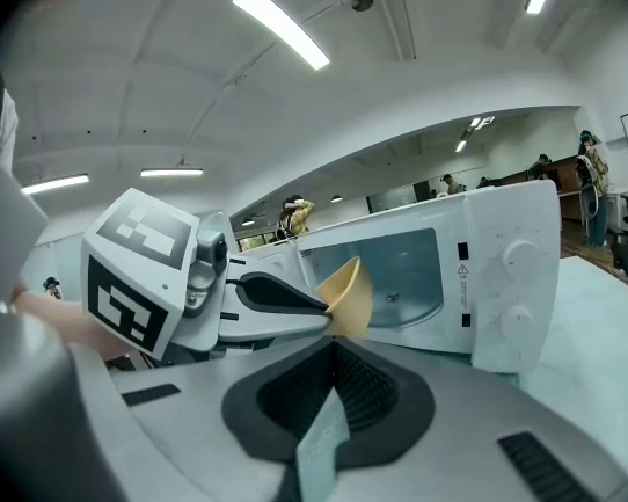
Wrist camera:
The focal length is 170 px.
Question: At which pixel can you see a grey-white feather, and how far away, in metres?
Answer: grey-white feather not visible

